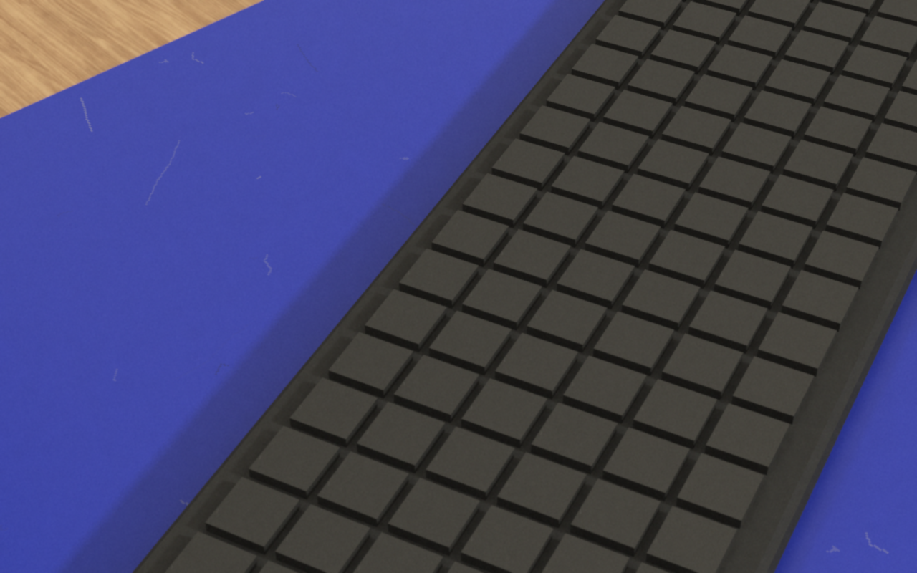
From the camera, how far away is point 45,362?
1.529 feet

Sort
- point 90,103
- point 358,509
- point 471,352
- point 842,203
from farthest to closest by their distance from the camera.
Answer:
point 90,103 > point 842,203 > point 471,352 > point 358,509

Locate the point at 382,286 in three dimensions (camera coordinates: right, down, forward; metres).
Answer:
(-0.021, 0.000, 0.468)

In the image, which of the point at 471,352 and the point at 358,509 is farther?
the point at 471,352

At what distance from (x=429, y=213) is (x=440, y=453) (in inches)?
3.87

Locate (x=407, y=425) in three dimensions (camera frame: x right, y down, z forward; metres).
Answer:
(-0.013, 0.034, 0.425)

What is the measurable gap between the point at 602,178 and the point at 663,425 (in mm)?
99

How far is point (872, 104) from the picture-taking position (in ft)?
1.729

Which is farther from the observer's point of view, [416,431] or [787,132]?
[787,132]

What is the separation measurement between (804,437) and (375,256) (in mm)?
139

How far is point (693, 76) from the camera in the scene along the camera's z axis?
540 millimetres

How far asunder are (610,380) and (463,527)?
6.1 cm

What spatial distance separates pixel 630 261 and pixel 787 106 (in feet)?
0.291

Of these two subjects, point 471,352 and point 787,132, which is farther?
point 787,132

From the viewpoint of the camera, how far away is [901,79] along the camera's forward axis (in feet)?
1.780

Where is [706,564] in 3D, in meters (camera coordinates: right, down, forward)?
(0.056, 0.063, 0.392)

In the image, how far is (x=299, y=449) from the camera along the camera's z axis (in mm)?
419

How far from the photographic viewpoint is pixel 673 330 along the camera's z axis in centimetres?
45.1

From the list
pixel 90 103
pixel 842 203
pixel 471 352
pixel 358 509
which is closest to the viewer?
pixel 358 509

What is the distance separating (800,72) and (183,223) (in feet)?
0.646

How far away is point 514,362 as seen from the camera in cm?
44.2

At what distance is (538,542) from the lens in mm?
397

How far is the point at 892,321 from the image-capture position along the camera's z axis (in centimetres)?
47.8
